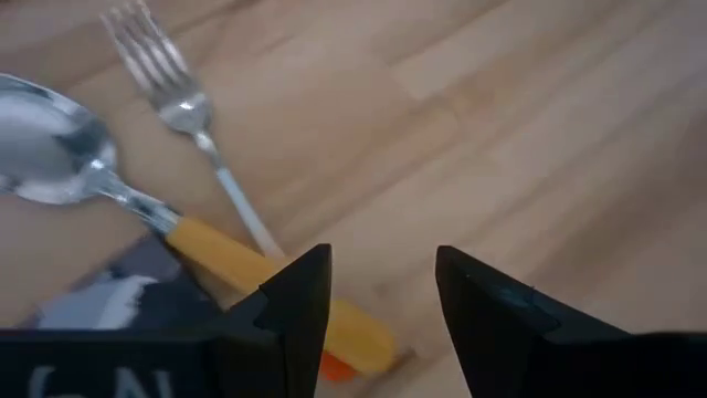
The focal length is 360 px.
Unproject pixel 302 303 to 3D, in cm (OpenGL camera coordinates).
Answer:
(-1.0, -2.0, -6.9)

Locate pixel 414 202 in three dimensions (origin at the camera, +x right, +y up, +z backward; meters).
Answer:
(0.027, 0.000, -0.162)

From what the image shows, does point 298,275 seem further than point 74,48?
No

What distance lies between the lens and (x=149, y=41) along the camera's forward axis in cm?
16.2

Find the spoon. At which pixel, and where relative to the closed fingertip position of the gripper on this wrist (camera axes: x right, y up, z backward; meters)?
[66, 149], offset (-0.123, 0.040, -0.029)

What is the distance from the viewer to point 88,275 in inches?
5.20

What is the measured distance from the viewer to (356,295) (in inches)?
5.85

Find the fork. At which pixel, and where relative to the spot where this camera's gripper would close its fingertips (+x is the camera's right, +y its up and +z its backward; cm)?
(166, 76), offset (-9.5, 7.5, -4.9)

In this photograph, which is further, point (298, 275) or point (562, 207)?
point (562, 207)

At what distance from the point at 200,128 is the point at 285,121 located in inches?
1.44

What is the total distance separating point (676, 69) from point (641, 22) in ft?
0.11

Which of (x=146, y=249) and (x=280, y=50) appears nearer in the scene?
(x=146, y=249)

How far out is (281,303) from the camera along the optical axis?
68 millimetres

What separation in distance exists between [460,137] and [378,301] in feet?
0.28

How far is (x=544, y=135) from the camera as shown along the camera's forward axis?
0.586 feet

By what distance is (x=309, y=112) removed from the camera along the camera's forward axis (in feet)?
0.54

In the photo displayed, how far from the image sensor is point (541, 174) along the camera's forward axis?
0.569 feet

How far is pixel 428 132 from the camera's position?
0.17 meters

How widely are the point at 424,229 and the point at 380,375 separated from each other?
6.3cm
